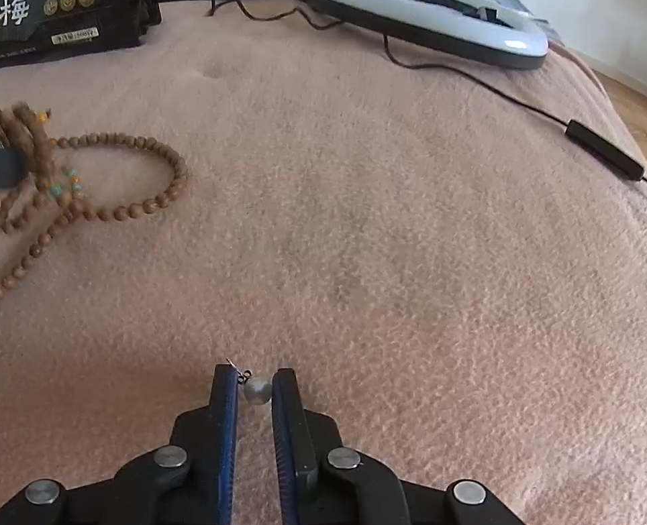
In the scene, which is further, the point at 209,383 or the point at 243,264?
the point at 243,264

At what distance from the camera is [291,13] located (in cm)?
34.2

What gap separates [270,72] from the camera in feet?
0.858

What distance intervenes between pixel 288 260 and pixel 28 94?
0.842 ft

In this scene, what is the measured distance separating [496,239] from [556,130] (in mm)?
148

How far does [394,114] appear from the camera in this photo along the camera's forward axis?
241 millimetres

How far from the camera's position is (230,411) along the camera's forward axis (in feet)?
0.307

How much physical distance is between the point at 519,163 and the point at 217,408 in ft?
0.711

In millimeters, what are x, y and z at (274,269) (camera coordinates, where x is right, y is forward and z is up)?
(-19, 161, -3)

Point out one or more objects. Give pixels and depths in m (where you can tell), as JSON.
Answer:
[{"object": "bead necklace", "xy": [56, 214]}, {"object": "small pearl", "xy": [258, 389], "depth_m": 0.125}]

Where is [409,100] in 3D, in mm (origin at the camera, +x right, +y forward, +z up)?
(59, 254, 105)

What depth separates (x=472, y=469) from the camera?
0.122m

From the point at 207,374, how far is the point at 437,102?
0.736 ft

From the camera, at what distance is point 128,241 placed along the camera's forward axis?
6.36 inches

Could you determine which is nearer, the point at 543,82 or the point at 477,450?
the point at 477,450

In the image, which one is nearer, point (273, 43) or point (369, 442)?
point (369, 442)

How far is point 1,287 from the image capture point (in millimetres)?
137

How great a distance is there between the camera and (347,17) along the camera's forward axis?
0.302 metres
